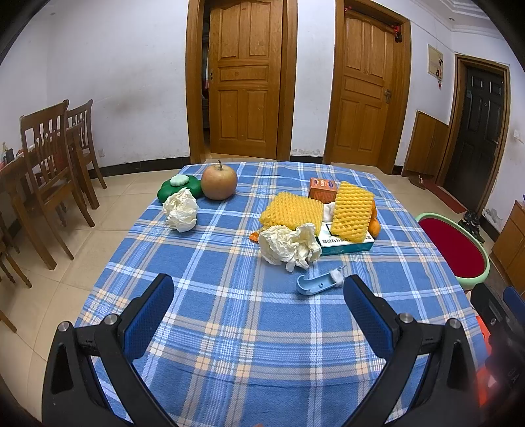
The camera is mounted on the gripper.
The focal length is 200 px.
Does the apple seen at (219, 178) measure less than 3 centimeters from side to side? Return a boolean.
False
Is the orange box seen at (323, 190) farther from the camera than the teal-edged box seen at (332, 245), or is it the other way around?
The orange box.
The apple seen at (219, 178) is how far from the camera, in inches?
13.4 inches.
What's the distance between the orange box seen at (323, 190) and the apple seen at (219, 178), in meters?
0.181 meters.
